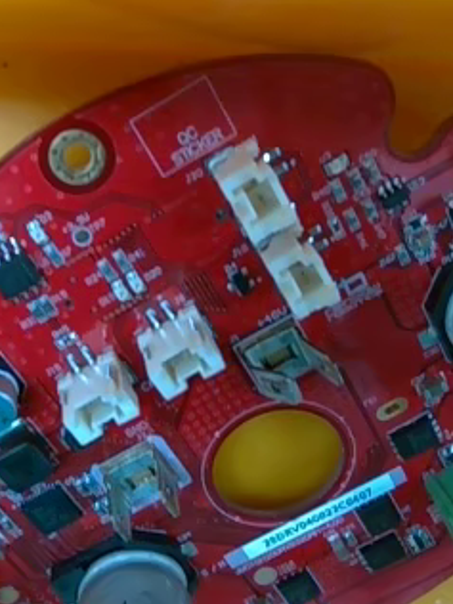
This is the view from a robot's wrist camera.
Question: depth of point (16, 497)
Answer: 9.8 centimetres

Question: Do you think point (421, 572) or point (226, 33) is closer to the camera?
Answer: point (226, 33)

Question: What depth would a depth sensor at the camera report for point (272, 207)?
Answer: 8.2 centimetres

Question: What distance separates point (371, 176) from the camera?
Answer: 8.7 centimetres

Question: What's the camera's distance to point (408, 8)?
Answer: 8.8 centimetres

Question: Could you estimate how far point (174, 64) is from the camera?
Answer: 8.6 centimetres

